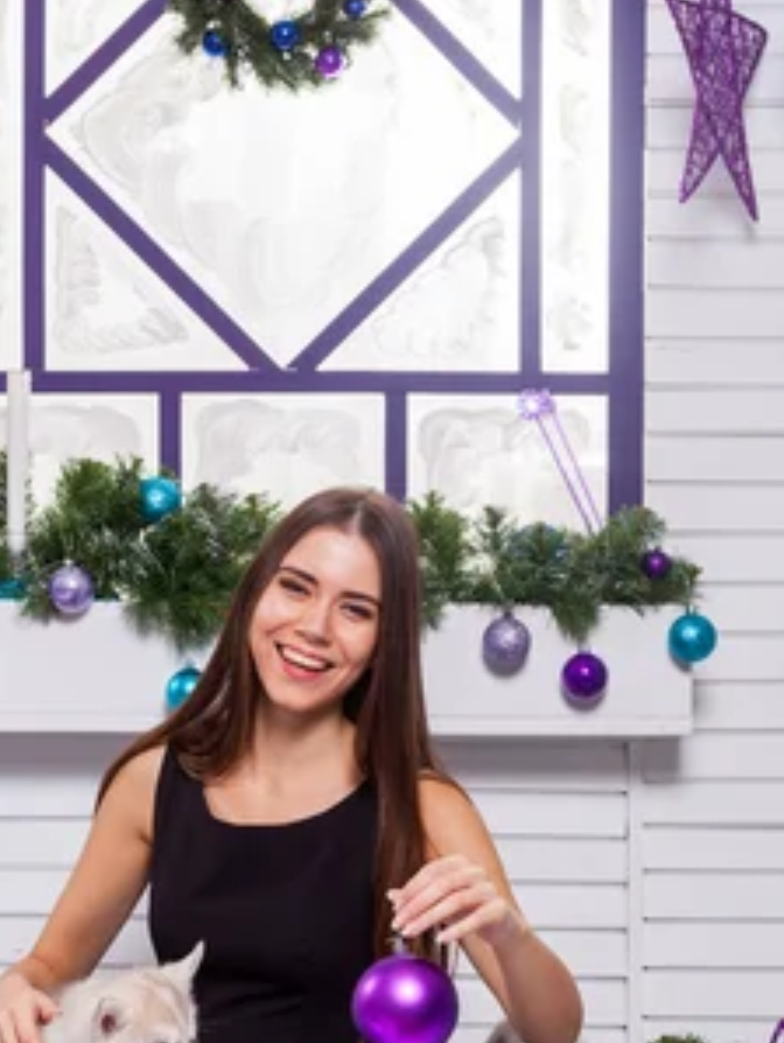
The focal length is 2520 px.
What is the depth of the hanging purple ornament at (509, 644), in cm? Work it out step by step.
Edge pixels: (507, 608), (507, 678)
Actual span: about 11.5 cm
Apparent span = 678 - 608 = 70 px
Distance from the camera = focal length * actual span / apparent span = 2520 * 11.5 / 70 = 414.0 cm
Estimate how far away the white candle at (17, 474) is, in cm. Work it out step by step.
Edge pixels: (18, 370), (18, 557)
Actual span: about 30.5 cm
Apparent span = 557 - 370 = 187 px
Distance from the camera = focal length * actual span / apparent span = 2520 * 30.5 / 187 = 411.0 cm
